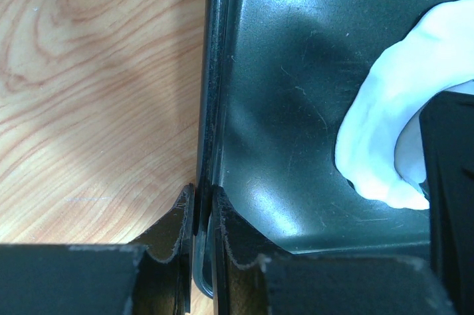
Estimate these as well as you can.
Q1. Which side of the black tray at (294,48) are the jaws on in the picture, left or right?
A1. left

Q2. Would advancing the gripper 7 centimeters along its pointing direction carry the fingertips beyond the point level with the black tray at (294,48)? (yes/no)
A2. yes

